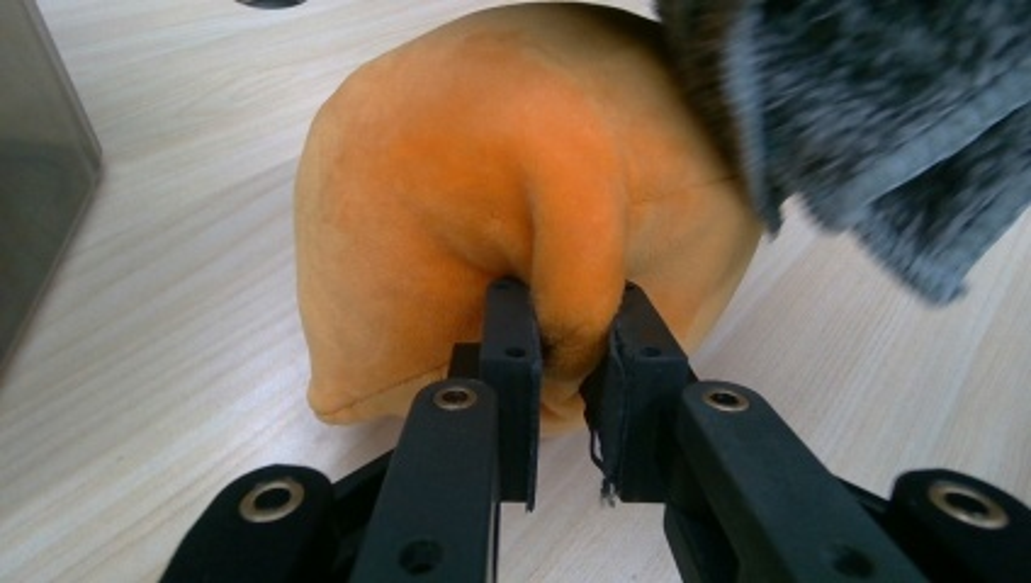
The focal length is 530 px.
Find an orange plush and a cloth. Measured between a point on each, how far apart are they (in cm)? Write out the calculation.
Orange plush: pixel (509, 156), depth: about 8.7 cm
Cloth: pixel (820, 91), depth: about 9.4 cm
Offset in the image plane: about 5.7 cm
Depth offset = 9.4 - 8.7 = 0.7 cm
Distance = sqrt(offset in the image plane^2 + depth offset^2) = sqrt(5.7^2 + 0.7^2) = 5.7 cm
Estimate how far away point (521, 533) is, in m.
0.16
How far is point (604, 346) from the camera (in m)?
0.09
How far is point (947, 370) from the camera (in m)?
0.22
